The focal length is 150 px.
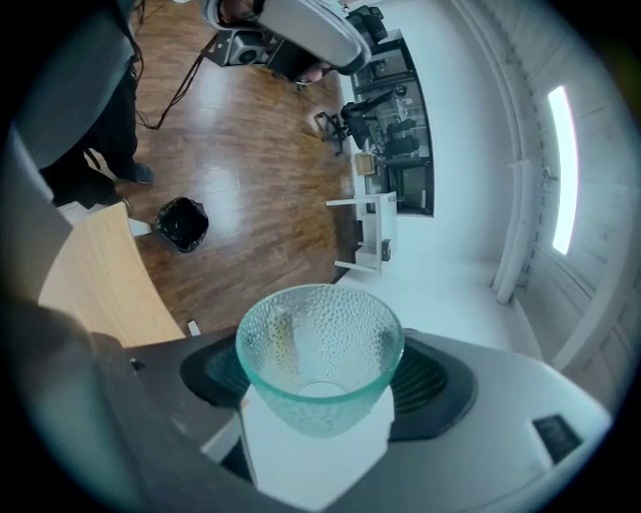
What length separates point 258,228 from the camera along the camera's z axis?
1.11 metres

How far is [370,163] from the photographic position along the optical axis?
2.25m

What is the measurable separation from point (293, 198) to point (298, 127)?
0.77 meters

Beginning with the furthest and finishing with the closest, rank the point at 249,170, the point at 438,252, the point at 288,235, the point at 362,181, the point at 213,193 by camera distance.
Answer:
the point at 362,181, the point at 438,252, the point at 288,235, the point at 249,170, the point at 213,193

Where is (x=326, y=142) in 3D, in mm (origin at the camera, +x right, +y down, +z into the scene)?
(70, -1365, 1640)

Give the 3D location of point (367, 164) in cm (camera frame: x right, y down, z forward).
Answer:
(77.4, -146.8, 226.3)

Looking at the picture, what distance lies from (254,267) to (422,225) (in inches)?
87.98

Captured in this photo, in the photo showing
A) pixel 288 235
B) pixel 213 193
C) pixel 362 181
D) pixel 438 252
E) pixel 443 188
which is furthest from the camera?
pixel 362 181

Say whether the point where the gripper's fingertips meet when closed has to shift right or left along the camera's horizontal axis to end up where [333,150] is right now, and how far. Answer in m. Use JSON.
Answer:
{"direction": "right", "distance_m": 0.173}

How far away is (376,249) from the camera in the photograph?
2.37m

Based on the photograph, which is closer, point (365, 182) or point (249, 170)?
point (249, 170)

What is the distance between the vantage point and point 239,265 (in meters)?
1.01

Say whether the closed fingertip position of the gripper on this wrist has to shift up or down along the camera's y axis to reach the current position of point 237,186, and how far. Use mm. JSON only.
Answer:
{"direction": "up", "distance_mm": 512}

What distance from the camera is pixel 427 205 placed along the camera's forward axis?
2.04m

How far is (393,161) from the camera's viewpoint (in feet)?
6.89

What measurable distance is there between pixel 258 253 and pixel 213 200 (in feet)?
1.63

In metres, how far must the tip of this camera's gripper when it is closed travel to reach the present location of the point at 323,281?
1.78

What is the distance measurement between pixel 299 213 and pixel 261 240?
19.06 inches

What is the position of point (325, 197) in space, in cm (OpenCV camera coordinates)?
(5.5, -65.2, 172.9)

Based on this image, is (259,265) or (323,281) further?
(323,281)

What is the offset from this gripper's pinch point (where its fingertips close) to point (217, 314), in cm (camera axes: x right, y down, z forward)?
(-69.5, 36.4, 78.3)

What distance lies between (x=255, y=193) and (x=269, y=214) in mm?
198

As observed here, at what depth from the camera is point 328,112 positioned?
1.60 meters

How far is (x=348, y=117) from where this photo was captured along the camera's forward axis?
1.28 metres

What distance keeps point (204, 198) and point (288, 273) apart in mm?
908

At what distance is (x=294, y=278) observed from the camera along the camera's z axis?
146.7 centimetres

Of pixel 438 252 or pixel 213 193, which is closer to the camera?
pixel 213 193
